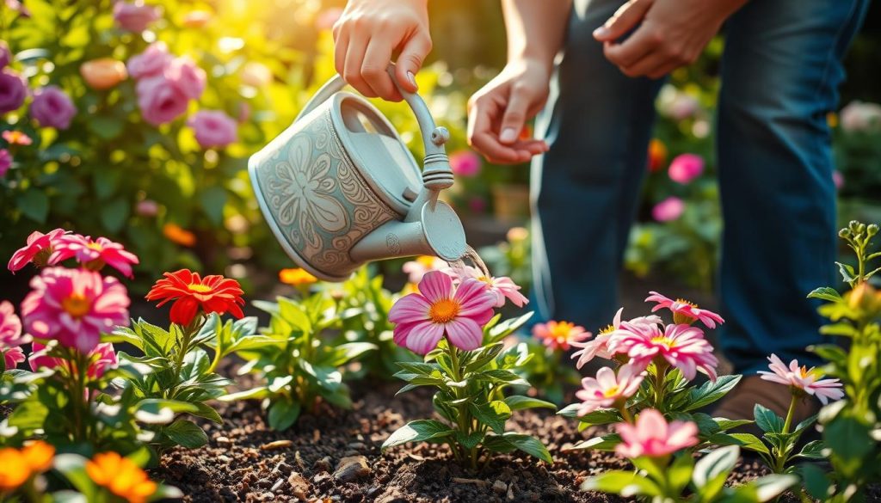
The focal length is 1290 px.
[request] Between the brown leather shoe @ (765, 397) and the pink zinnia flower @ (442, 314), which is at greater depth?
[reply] the brown leather shoe
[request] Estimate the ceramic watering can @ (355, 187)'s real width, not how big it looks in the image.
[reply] 22 centimetres
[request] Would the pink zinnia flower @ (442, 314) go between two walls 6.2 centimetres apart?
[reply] no
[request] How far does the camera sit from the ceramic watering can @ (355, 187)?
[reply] 128 centimetres
